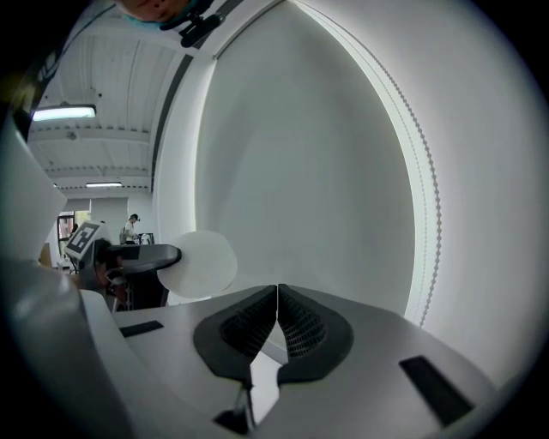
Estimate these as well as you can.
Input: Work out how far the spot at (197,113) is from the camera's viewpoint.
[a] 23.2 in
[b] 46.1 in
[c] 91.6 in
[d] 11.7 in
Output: [a]
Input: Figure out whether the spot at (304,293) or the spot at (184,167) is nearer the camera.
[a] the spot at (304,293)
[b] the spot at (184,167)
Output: [a]
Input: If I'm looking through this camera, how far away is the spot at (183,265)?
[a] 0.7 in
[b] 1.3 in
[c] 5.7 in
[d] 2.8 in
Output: [c]
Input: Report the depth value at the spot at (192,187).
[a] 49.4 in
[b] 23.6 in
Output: [b]
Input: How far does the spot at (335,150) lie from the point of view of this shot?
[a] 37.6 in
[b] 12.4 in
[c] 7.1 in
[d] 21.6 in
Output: [c]
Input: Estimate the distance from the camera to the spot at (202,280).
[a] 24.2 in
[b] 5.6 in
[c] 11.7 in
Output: [b]
